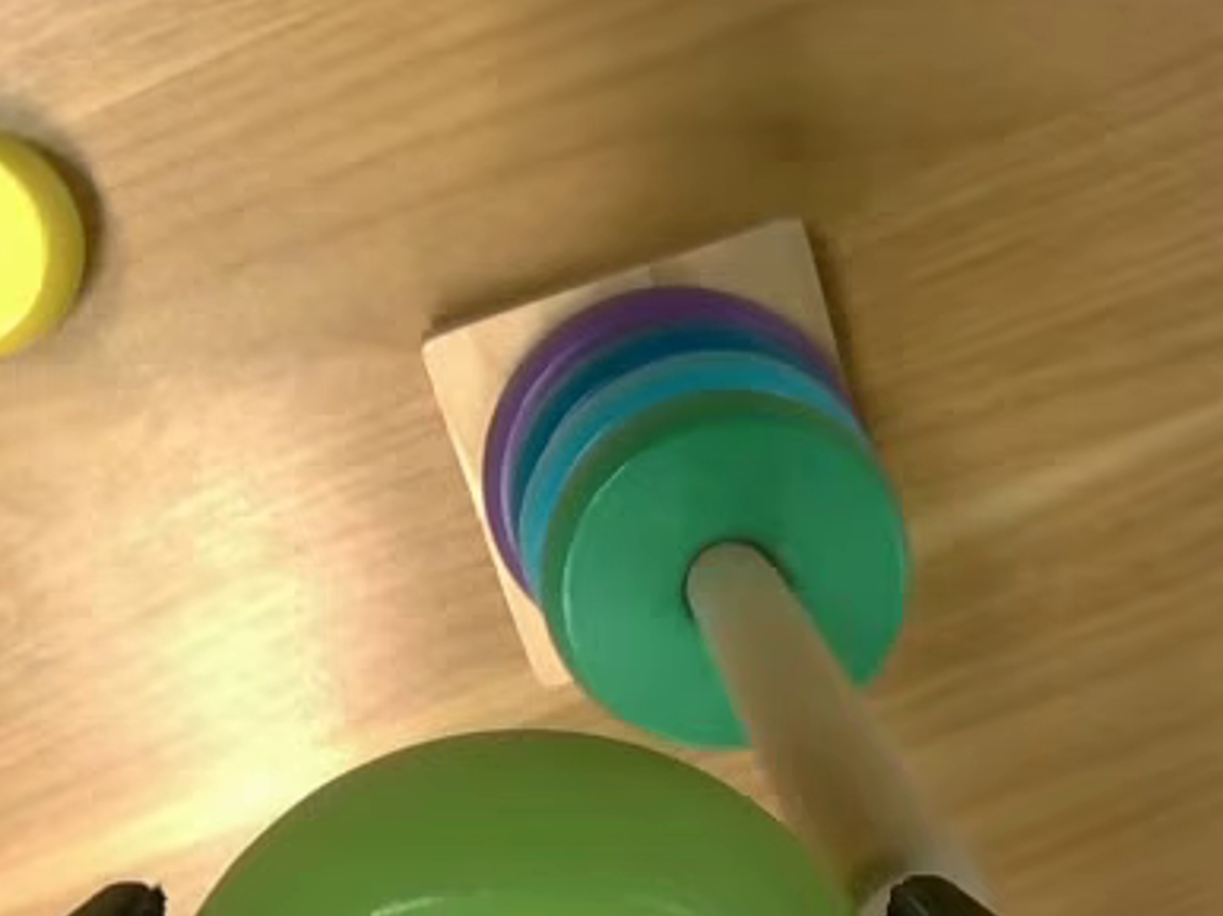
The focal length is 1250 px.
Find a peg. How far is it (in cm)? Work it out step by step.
Location: (793, 676)
Edges: (764, 775), (866, 711)
Size in pixels = √((866 − 764)² + (775 − 711)²) = 120 px
Physical size ≈ 1.3 cm
Distance from the camera = focal length × physical size / size in pixels = 1250 × 1.3 / 120 = 13.5 cm
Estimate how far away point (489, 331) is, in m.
0.260
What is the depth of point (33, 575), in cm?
29.3
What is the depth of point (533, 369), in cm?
24.7
